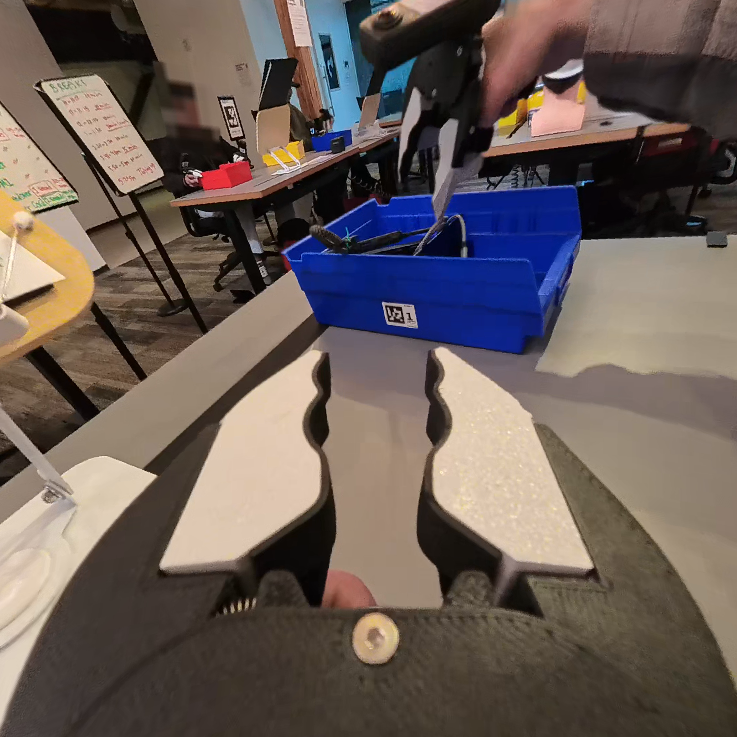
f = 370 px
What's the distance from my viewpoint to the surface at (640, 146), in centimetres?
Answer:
Roughly 126.6 cm from the viewpoint.
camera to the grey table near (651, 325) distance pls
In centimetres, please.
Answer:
36.1 cm.
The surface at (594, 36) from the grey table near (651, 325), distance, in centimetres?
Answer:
25.0 cm or so.
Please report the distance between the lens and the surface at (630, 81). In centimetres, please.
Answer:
The surface at (630, 81) sits about 30.7 cm away.
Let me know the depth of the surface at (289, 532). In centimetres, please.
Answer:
I'd say 6.6 cm.
